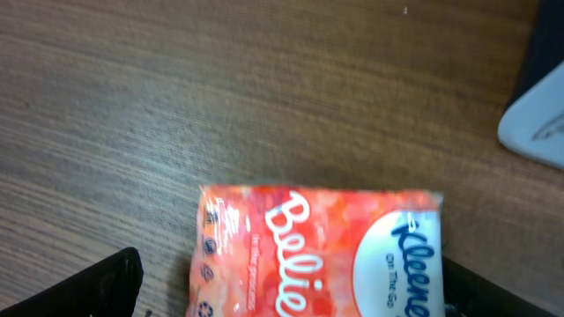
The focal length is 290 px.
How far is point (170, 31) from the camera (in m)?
0.14
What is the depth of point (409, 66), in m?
0.13
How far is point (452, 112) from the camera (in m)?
0.12
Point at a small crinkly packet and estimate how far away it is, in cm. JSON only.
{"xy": [308, 251], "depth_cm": 7.8}
